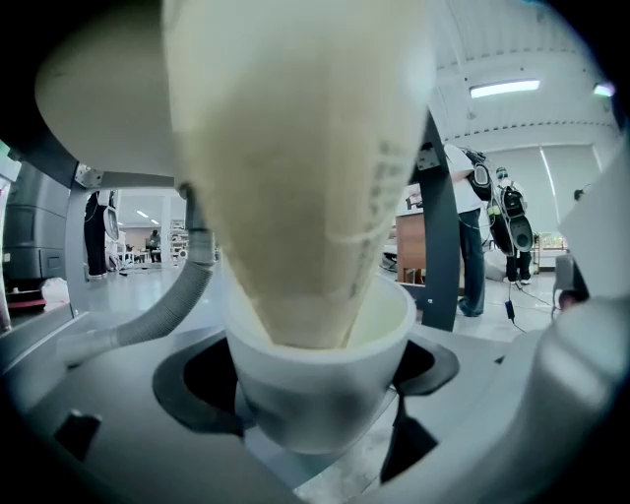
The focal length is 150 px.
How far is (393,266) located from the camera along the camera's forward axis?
1434 millimetres

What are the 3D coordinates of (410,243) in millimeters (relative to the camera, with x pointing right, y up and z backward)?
(642, 52, -879)

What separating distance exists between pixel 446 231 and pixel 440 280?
9.4 cm

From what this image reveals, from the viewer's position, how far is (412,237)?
2.834ft

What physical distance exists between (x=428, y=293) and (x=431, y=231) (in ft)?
0.41

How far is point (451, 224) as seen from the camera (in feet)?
0.71

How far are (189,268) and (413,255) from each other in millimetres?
1076

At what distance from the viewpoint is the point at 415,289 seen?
0.28 metres

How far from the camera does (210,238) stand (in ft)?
0.49

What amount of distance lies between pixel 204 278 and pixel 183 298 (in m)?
0.03

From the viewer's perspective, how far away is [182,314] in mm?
123

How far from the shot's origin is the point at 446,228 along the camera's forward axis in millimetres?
224

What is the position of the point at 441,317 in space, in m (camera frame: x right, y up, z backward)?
(0.257, -0.133, -0.229)

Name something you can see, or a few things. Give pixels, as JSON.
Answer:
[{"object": "grey ribbed drain hose", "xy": [161, 311]}]

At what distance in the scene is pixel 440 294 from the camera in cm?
23.4
